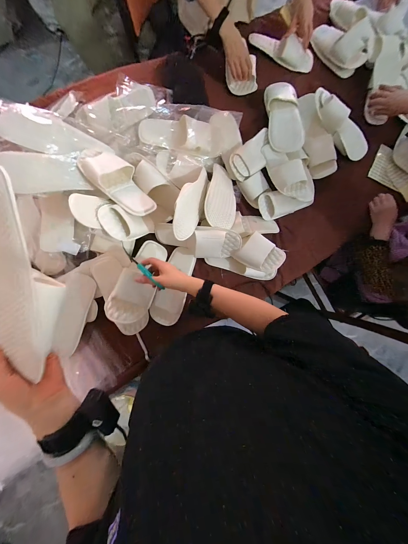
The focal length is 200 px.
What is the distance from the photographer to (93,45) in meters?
1.100

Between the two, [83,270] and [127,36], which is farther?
[127,36]

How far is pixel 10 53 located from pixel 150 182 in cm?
197.9

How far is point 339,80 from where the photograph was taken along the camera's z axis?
0.872 m

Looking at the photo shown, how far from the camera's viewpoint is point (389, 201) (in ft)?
2.343

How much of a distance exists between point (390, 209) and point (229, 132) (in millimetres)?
614

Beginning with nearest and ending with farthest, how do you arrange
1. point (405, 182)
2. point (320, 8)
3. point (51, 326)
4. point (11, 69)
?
point (51, 326) → point (405, 182) → point (320, 8) → point (11, 69)

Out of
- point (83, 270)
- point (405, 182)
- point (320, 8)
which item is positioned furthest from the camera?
point (320, 8)

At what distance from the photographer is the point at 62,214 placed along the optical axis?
57.6cm

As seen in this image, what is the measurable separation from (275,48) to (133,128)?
0.684m

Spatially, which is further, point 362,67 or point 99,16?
point 99,16

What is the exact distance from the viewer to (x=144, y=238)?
66.7cm

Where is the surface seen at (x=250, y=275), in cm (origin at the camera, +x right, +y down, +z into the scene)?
(15.4, 1.2, 66.0)

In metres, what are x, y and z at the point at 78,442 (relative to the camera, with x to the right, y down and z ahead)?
(-0.185, 0.253, 0.297)

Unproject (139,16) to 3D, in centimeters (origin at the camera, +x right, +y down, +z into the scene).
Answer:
(-33.0, -129.8, 102.0)

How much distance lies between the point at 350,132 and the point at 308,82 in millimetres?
419

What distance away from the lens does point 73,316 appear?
1.907ft

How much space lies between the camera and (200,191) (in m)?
0.598

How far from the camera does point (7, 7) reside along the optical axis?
1.532 meters

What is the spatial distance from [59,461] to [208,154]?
0.792 meters

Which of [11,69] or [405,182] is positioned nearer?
[405,182]

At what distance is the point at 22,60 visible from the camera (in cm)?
147.4

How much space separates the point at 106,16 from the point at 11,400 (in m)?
1.630
